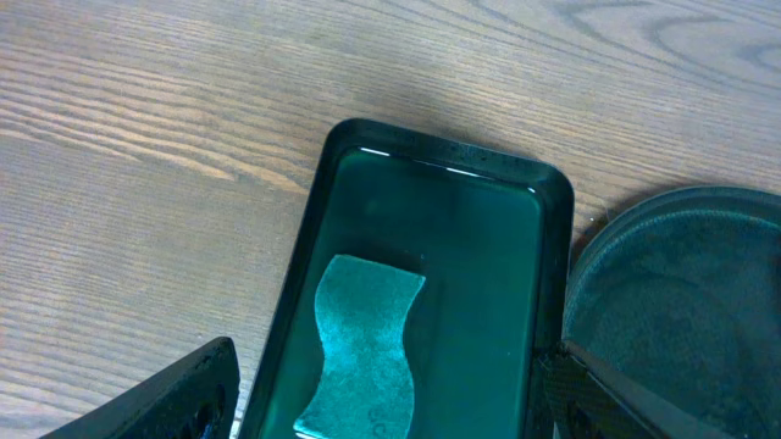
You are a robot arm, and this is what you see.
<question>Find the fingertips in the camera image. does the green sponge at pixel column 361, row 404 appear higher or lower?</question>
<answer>lower</answer>
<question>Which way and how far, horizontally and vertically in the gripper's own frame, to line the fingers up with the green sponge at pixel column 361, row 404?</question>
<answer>left: 2.0 centimetres, down: 14.0 centimetres</answer>
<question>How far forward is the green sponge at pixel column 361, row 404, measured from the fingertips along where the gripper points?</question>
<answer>10.0 centimetres</answer>
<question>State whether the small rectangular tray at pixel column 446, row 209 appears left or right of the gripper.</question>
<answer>right</answer>
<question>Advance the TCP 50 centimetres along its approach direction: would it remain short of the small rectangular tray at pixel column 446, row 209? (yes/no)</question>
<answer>no</answer>
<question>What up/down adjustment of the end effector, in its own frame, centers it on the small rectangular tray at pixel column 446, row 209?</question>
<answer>down: 6.1 centimetres</answer>
